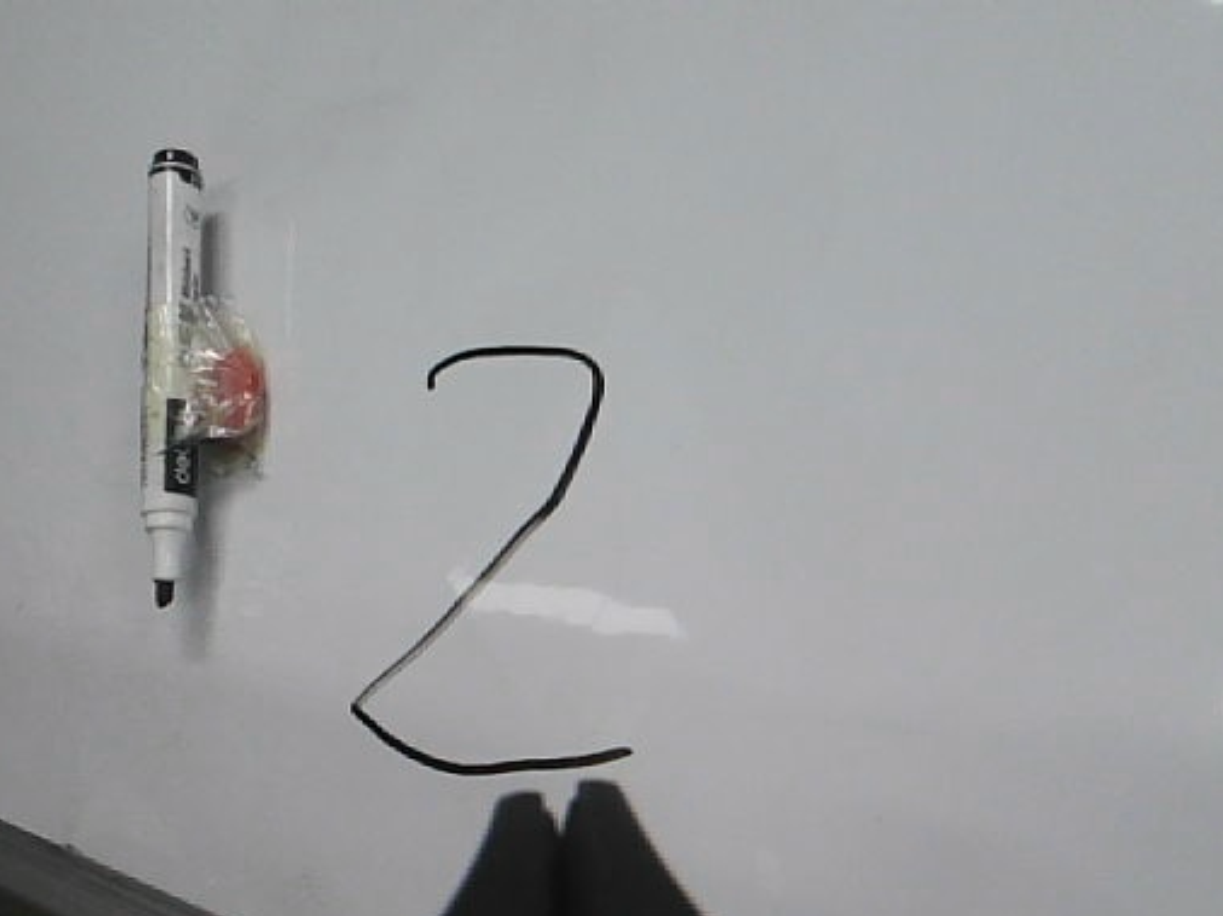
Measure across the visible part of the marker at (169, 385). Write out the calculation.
Actual span ≈ 13.6 cm
Edges: (167, 603), (173, 151)
Apparent span = sqrt((173 - 167)^2 + (603 - 151)^2) = 452 px
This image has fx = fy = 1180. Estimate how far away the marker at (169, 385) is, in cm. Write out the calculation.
Depth = focal length * actual span / apparent span = 1180 * 13.6 / 452 = 35.5 cm
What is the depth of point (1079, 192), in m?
0.236
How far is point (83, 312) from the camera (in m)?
0.415
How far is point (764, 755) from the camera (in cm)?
25.3
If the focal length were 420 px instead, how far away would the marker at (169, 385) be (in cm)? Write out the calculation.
Depth = focal length * actual span / apparent span = 420 * 13.6 / 452 = 12.6 cm
